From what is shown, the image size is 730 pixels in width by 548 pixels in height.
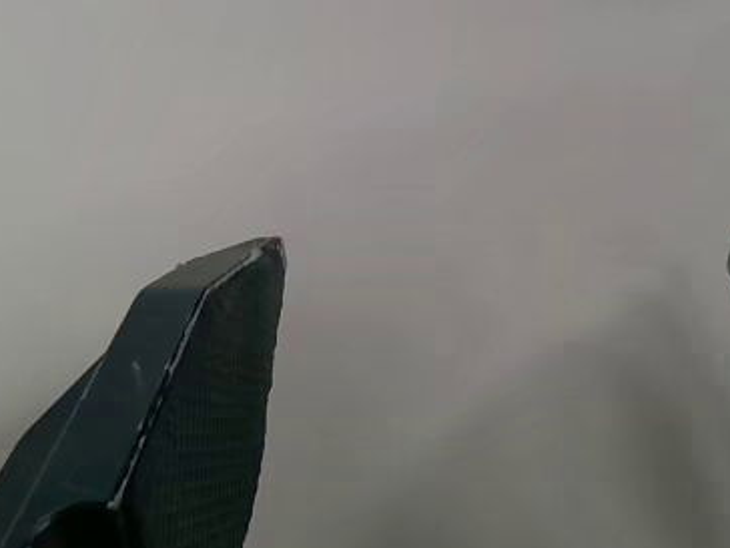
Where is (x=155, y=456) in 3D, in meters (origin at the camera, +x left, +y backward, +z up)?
(0.016, -0.065, -0.014)

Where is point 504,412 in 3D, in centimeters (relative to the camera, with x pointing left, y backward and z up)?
(-1.8, -10.3, -1.8)

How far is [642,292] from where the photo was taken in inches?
4.20

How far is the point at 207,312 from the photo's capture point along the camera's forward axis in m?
0.077

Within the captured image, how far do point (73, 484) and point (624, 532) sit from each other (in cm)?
6.0

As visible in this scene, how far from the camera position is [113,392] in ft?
0.222

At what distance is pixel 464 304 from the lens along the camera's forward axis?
113 millimetres

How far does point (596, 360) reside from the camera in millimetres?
103

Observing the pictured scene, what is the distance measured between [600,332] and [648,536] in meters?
0.027

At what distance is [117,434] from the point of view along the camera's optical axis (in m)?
0.064

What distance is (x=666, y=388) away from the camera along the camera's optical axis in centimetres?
9.8

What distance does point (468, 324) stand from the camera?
111mm

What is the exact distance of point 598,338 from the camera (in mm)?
105

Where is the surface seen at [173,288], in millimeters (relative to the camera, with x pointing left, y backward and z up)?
(18, -79, -1)
